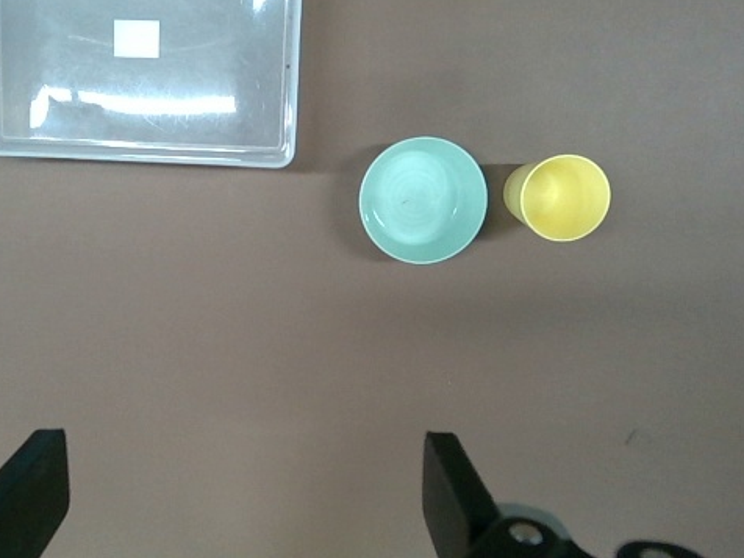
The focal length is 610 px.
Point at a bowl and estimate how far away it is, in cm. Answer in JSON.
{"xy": [422, 197], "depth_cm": 61.5}
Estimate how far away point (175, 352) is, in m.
0.648
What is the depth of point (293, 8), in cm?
54.0
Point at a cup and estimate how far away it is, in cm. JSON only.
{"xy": [557, 194], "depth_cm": 59.1}
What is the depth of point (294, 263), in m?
0.630
